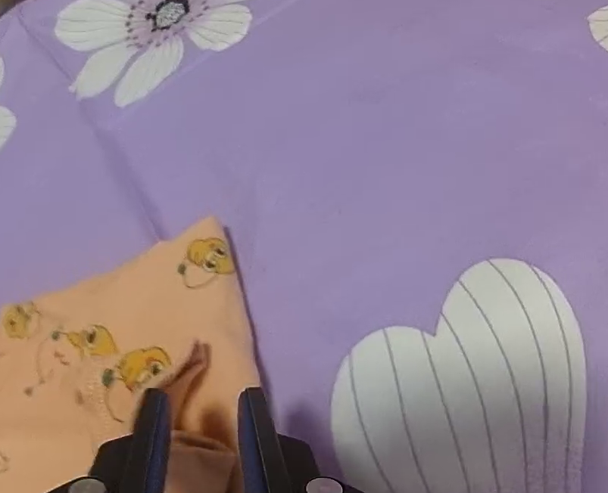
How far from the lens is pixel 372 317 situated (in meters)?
0.160

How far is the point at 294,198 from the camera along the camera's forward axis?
0.204m

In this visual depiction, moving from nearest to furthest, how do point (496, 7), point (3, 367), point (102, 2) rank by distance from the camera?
point (3, 367), point (496, 7), point (102, 2)

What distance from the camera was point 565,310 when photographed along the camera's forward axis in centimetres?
13.7

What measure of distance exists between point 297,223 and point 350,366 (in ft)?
0.224

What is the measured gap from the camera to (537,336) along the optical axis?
0.136 m

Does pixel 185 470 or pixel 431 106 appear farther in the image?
pixel 431 106

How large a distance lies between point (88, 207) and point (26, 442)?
146mm

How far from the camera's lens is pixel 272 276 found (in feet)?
0.602

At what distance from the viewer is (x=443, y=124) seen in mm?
200

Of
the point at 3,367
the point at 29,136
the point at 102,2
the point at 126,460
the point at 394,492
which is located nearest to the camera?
the point at 126,460

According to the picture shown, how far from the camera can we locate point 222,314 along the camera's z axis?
0.169 metres

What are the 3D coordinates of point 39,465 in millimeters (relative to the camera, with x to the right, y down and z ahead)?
(-105, 90, 154)

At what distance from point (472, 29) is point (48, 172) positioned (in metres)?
0.299

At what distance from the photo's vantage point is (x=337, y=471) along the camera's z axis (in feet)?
0.430

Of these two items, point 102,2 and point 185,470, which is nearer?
point 185,470

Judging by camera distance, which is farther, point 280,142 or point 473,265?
point 280,142

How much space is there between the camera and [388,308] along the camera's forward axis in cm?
16.0

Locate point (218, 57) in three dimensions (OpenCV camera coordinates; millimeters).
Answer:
(-55, -134, 306)

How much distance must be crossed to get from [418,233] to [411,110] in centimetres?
7.1

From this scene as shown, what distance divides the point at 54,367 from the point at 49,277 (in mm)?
72

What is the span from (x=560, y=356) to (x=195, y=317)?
5.12 inches

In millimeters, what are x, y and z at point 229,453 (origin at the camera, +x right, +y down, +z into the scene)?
(-21, 64, 133)
